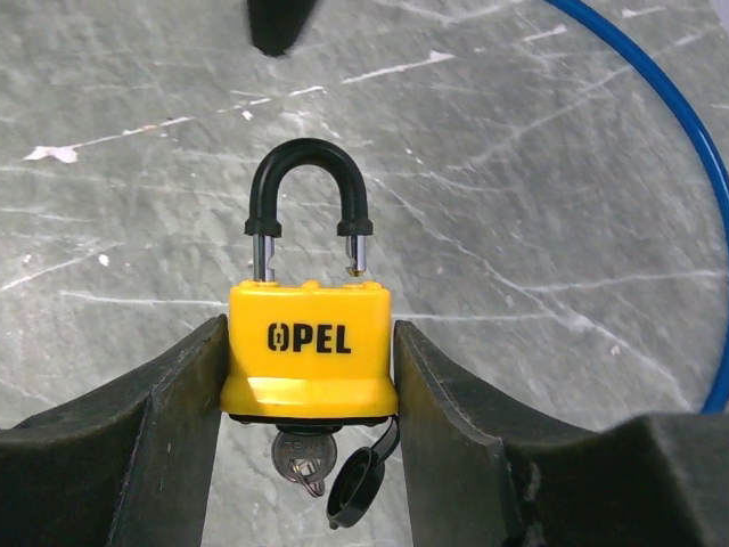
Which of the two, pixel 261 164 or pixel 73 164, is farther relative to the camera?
pixel 73 164

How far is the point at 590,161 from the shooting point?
0.408 meters

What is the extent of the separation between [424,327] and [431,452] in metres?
0.252

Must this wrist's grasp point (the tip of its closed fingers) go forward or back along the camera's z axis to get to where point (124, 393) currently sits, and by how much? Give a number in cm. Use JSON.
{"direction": "back", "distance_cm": 6.2}

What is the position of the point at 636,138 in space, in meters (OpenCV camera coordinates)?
(0.224, -0.112, 0.424)

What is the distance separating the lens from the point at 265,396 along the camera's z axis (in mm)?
126

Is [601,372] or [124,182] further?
[601,372]

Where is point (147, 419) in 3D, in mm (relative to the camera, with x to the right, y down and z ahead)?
(-36, 24, 79)

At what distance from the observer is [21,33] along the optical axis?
334 millimetres

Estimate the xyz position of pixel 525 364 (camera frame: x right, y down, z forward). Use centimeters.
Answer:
(11.1, 6.3, 35.2)

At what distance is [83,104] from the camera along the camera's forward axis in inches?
13.01

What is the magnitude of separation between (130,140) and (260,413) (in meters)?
0.278

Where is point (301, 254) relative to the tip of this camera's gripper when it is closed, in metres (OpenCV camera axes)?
(-0.028, -0.031, 0.188)

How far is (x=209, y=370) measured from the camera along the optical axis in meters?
0.117

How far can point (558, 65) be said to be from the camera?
0.426 meters

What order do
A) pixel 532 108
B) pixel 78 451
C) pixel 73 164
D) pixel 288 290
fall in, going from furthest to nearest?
pixel 532 108
pixel 73 164
pixel 288 290
pixel 78 451

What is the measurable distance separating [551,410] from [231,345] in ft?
0.925

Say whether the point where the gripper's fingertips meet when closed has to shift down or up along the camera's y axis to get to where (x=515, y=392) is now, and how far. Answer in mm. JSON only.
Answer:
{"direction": "down", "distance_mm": 63}

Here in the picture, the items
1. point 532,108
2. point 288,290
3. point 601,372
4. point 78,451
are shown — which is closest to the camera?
point 78,451

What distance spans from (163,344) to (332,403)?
213 millimetres

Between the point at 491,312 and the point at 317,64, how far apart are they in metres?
0.228

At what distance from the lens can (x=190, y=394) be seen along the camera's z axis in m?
0.103

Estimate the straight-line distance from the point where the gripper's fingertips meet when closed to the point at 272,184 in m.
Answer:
0.046

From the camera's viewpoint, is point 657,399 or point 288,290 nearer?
point 288,290

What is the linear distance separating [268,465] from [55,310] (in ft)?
0.537

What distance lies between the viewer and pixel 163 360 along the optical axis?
4.17 inches

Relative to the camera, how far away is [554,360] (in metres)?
0.357
